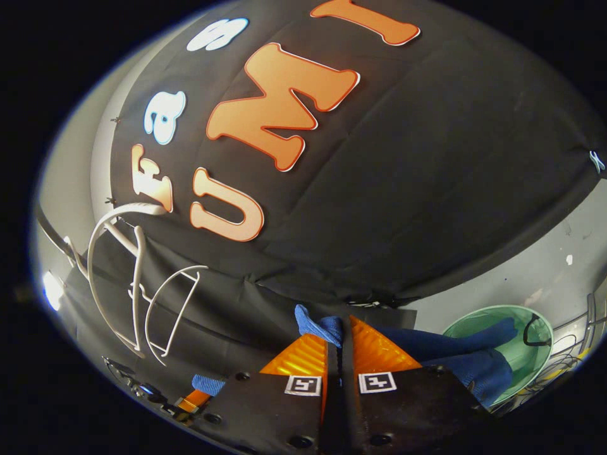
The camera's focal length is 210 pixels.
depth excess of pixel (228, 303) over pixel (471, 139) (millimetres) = 503
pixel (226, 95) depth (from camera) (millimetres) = 431
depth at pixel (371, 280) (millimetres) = 967
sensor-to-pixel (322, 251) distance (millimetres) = 826
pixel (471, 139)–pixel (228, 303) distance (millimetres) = 1207
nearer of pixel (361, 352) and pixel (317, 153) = pixel (361, 352)
